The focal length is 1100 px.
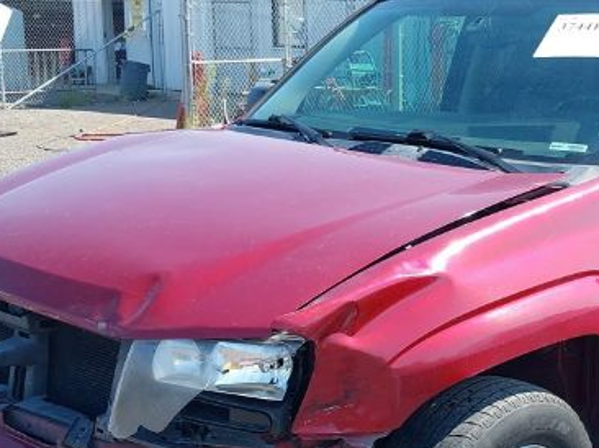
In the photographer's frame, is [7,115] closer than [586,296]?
No

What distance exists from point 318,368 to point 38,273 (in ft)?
2.69

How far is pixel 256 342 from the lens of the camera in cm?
247

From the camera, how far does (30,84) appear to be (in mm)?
27260

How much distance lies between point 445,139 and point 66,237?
4.05 ft

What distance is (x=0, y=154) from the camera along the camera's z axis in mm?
14938

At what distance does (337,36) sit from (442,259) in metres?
2.14

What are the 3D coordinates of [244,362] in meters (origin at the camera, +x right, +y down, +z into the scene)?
(-0.12, 0.31, 2.48)

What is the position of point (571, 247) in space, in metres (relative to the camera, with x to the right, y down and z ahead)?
(0.73, 0.06, 2.91)

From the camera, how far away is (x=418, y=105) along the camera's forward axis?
3.82 meters

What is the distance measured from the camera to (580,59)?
361 centimetres

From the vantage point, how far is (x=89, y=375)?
2.87 m

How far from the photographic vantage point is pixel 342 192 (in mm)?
3039

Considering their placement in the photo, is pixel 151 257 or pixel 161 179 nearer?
pixel 151 257

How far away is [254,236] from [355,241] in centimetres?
26

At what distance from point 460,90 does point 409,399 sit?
5.16ft

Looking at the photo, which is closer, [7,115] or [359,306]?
[359,306]

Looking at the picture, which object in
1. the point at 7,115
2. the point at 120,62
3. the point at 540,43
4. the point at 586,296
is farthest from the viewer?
the point at 120,62

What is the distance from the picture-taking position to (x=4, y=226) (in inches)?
124

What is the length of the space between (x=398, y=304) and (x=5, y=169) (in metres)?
11.6

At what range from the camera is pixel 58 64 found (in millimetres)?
29081

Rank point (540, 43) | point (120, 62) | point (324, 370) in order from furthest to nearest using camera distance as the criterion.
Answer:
point (120, 62) > point (540, 43) > point (324, 370)

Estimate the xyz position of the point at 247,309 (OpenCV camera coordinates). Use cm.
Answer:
(-11, 19, 250)
